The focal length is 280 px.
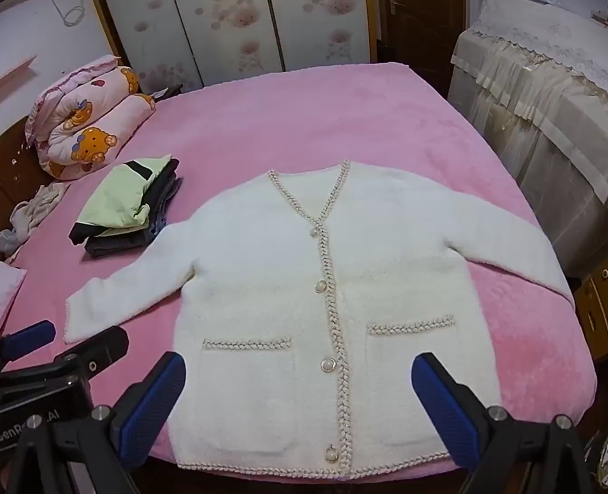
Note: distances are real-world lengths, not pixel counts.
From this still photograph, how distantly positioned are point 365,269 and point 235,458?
1.259ft

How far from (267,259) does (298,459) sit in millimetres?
356

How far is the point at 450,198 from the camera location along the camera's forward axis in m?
0.57

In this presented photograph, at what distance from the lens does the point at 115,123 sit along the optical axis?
42.49 inches

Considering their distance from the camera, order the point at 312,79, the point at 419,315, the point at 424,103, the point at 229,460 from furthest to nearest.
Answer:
the point at 312,79
the point at 424,103
the point at 419,315
the point at 229,460

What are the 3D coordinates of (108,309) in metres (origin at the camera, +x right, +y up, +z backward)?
(-0.445, -0.132, -0.503)

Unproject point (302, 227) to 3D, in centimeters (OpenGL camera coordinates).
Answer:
(-0.3, 4.1, -56.8)

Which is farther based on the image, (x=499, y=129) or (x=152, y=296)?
(x=499, y=129)

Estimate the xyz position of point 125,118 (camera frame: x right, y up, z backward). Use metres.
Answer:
(-0.944, 0.722, -1.144)

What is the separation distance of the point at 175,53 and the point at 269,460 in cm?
267.6

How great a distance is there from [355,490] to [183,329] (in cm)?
78.2

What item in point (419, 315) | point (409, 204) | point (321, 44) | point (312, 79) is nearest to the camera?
point (419, 315)

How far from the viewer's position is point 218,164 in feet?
2.61

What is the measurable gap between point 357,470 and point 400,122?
3.081 ft

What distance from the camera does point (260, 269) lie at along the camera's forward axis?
1.676 ft

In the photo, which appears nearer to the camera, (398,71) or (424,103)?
(424,103)

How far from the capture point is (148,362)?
42.7 cm

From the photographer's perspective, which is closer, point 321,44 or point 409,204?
point 409,204

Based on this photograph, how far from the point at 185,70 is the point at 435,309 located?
256.1 centimetres

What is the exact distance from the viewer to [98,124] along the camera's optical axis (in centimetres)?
100.8

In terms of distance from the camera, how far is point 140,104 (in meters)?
1.24

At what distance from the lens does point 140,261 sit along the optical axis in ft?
1.90

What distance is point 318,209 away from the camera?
23.40 inches
